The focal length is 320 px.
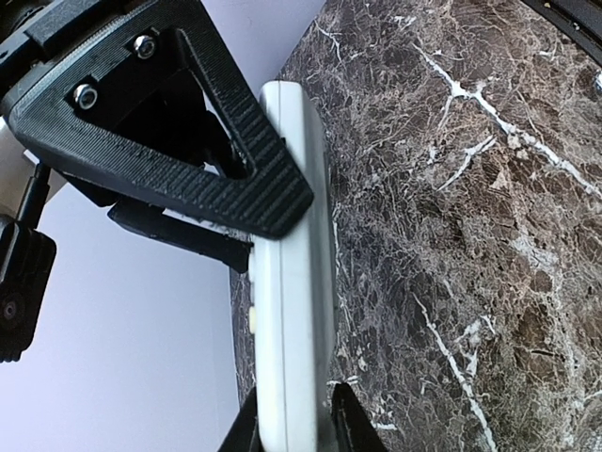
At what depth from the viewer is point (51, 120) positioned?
0.190 feet

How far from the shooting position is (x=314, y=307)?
70 millimetres

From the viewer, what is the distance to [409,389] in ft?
0.837

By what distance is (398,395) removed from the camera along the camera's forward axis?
26.4 centimetres

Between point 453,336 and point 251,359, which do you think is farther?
point 251,359

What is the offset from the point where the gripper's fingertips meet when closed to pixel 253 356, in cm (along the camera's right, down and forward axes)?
(-7.3, 17.5, 44.9)

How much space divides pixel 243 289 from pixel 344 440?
22.91 inches

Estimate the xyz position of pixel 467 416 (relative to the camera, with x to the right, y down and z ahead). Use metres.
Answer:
(0.137, 0.149, 0.199)

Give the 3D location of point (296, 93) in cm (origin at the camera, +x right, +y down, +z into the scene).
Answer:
(0.1, -3.9, 8.9)

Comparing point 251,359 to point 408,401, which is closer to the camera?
point 408,401

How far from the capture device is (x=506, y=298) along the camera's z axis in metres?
0.197

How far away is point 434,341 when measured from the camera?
0.246 metres

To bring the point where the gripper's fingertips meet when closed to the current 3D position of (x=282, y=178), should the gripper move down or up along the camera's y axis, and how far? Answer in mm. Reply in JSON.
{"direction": "up", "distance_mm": 65}

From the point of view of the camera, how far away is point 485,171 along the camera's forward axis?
0.228 metres

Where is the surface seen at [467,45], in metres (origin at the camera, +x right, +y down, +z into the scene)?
(0.169, -0.177, 0.249)

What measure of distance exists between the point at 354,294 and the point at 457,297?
132mm

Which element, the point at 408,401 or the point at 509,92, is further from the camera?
the point at 408,401

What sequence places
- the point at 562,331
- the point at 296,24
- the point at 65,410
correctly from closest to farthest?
the point at 562,331, the point at 65,410, the point at 296,24

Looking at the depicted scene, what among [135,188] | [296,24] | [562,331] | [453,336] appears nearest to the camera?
[135,188]

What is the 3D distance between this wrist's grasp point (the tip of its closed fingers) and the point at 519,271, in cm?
19.0

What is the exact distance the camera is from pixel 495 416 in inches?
7.03

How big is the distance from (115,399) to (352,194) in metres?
0.558

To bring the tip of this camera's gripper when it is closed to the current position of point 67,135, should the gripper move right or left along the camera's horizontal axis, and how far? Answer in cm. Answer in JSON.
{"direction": "left", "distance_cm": 5.4}

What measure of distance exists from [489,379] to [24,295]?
0.286 meters

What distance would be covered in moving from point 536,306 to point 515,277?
27 mm

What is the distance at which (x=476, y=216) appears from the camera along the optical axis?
0.232 meters
